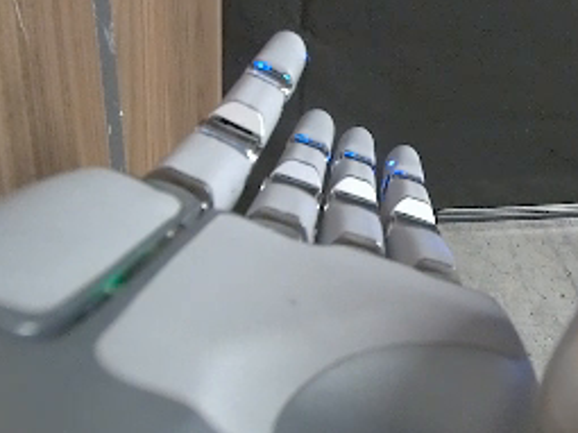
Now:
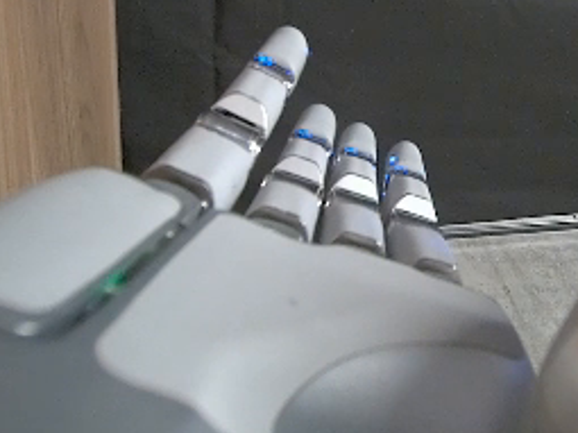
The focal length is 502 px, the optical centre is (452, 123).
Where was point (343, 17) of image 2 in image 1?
[421, 3]
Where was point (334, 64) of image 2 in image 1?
[409, 50]
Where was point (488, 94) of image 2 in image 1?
[556, 79]
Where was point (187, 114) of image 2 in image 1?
hidden
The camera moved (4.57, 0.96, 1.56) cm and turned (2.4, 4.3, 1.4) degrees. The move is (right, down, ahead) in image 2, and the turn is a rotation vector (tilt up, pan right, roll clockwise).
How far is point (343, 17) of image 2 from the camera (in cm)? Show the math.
In image 1: (421, 3)
Lens distortion: small, but non-square pixels can throw off triangulation
Depth: about 64.3 cm
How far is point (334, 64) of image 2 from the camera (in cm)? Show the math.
In image 1: (409, 50)
Lens distortion: small
Corrected for the turn = (409, 50) rotated by (-2.4, -4.3, -1.4) degrees = (370, 72)
Disparity in x = 370 - 334 = 36 px
Pixels from centre = 370 - 452 = -82 px
Depth = (focal length * move right - pixels from centre * move ahead) / disparity = (502 * 4.57 - (-82) * 1.56) / 36 = (2294.14 - (-127.92)) / 36 = 2422.06 / 36 = 67.3 cm
